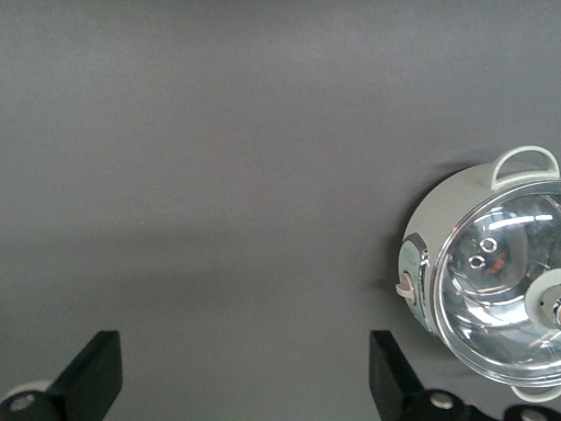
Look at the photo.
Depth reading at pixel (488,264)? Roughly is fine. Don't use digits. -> Forty-six centimetres.
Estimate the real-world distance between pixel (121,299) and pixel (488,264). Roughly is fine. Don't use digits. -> Forty-nine centimetres.
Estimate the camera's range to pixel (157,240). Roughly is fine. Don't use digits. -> Sixty centimetres.
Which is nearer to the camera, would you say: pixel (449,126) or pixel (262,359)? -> Pixel (449,126).
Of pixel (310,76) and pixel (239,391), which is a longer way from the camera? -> Pixel (239,391).
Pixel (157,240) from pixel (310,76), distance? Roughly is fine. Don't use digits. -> Thirty-one centimetres.
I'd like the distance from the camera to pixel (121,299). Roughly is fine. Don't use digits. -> Sixty-two centimetres.
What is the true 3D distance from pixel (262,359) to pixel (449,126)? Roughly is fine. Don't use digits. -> Forty-two centimetres.
